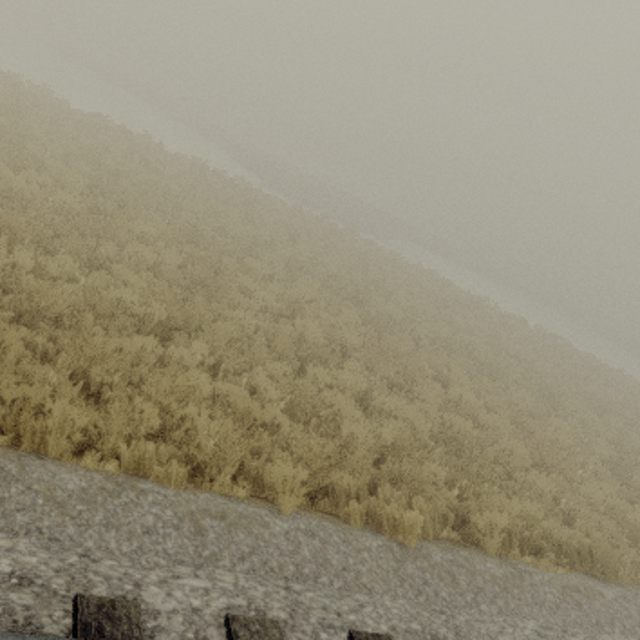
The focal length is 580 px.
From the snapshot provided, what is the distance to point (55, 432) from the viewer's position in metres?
5.18

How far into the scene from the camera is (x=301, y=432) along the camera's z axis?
796 cm

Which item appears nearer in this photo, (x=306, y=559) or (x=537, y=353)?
(x=306, y=559)

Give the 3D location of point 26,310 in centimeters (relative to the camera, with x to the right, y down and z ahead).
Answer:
(-383, -13, 713)

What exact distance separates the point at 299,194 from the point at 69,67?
85.8ft

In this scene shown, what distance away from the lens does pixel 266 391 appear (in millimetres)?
9087

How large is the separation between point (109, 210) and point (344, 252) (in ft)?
41.8

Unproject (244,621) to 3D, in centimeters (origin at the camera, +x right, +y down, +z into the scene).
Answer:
(-56, 205, 431)

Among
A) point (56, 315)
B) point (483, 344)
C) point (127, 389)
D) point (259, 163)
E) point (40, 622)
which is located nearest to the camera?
point (40, 622)

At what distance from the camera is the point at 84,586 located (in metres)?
3.83

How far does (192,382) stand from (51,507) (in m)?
3.19

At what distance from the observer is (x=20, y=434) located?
16.7 feet

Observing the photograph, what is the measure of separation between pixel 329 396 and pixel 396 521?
2.54 meters

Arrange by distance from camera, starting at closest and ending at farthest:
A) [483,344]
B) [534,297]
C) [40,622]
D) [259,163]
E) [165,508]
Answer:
[40,622], [165,508], [483,344], [259,163], [534,297]

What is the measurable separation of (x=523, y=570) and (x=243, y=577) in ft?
14.0

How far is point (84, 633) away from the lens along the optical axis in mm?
3517

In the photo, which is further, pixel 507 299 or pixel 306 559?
pixel 507 299

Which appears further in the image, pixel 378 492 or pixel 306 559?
pixel 378 492

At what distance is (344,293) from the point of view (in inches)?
687

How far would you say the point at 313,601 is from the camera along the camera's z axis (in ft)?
16.5

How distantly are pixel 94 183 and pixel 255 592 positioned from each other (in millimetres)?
11989
